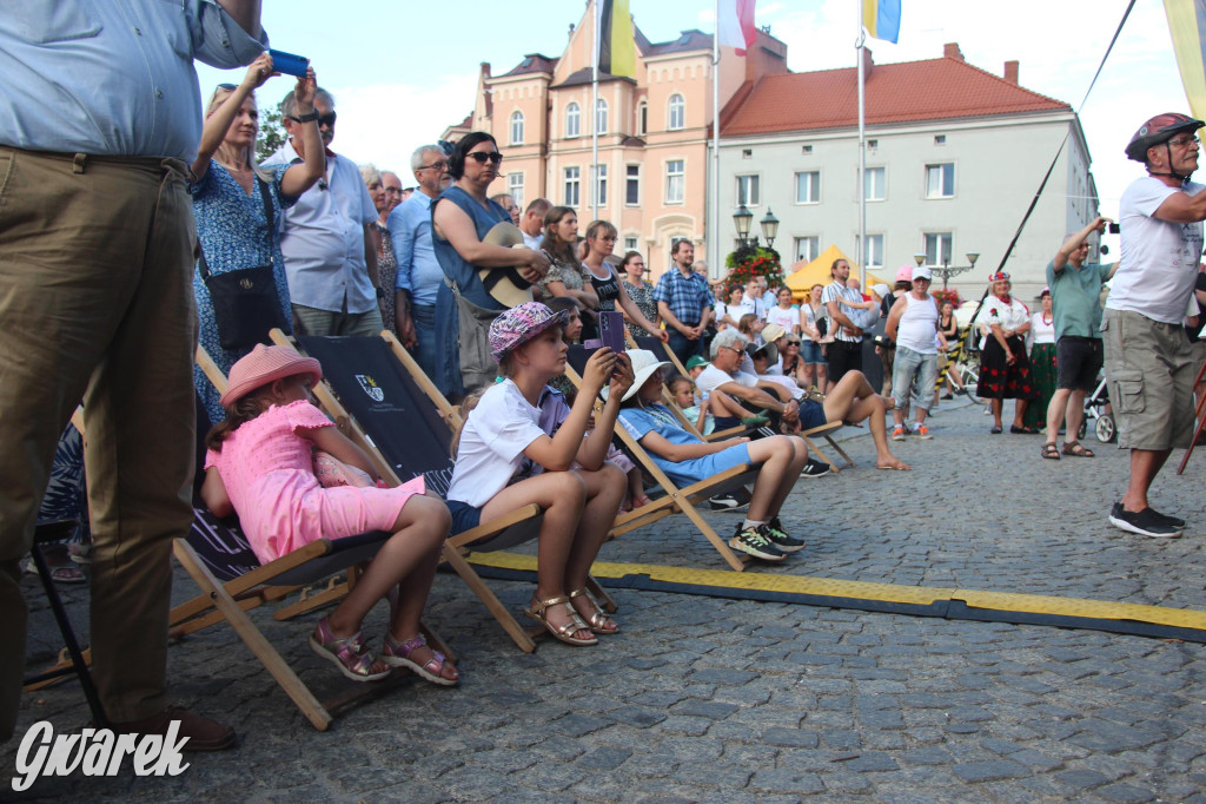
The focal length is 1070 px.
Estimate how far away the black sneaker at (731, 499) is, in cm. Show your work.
Opposite edges: (709, 505), (750, 494)
Physical size parallel to the image plane ~ 28.8 cm
Size in pixels = sqrt((750 - 709)**2 + (505 - 494)**2) = 42 px
Distance from the camera = focal length * physical size / size in pixels = 1070 * 28.8 / 42 = 733.7 cm
